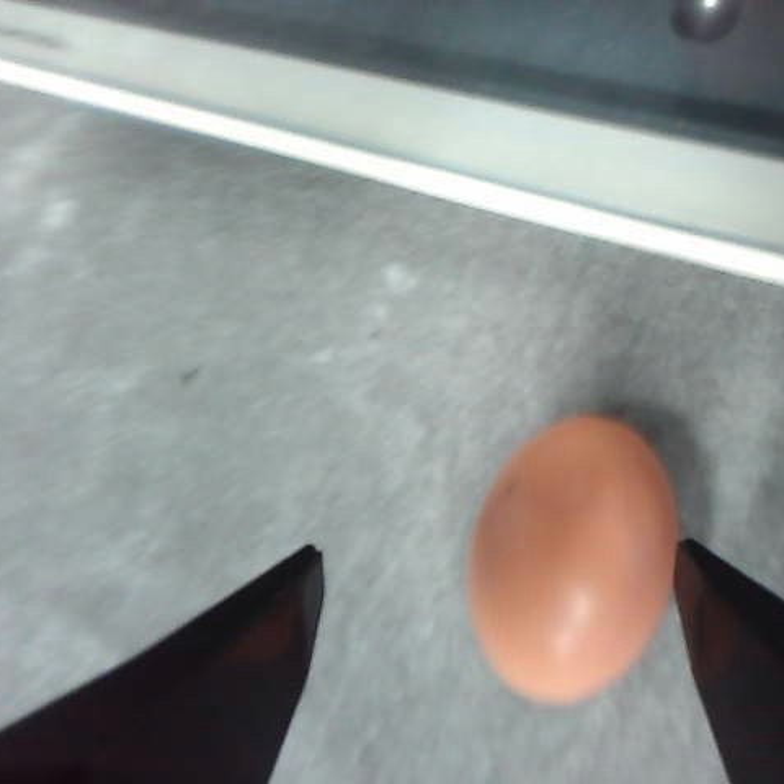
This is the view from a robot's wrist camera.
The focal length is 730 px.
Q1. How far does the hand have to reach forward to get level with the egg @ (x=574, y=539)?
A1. 1.8 centimeters.

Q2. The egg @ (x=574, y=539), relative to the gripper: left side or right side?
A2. Right.

